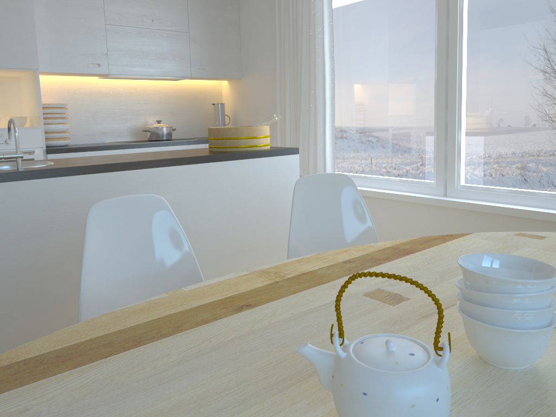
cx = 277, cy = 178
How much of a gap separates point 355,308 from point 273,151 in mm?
1827

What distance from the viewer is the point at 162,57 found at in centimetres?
443

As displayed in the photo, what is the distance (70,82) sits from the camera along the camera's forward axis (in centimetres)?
431

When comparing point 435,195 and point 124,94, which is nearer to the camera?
point 435,195

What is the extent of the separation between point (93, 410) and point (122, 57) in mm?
3929

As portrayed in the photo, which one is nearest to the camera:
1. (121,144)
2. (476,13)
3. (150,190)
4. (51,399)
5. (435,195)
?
(51,399)

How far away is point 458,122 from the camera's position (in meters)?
3.28

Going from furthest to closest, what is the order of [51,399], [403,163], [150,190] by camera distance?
[403,163] → [150,190] → [51,399]

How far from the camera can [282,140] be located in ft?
14.8

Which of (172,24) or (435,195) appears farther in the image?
(172,24)

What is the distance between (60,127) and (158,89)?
1136 millimetres

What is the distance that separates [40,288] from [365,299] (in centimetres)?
155

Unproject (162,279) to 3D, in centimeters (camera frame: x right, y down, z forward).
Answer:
(-38, 33, 156)

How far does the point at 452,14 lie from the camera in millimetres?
3217

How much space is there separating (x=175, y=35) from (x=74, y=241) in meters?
2.89

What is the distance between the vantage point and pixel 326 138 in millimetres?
4028

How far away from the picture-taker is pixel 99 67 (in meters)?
4.08

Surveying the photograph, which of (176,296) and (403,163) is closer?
(176,296)

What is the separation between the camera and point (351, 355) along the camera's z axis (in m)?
0.60

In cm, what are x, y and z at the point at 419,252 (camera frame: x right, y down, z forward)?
(42, 22, 142)

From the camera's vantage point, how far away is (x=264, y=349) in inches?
33.5

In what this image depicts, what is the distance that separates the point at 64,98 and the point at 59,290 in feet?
8.80

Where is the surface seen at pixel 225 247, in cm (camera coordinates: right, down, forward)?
(-29, 38, 262)
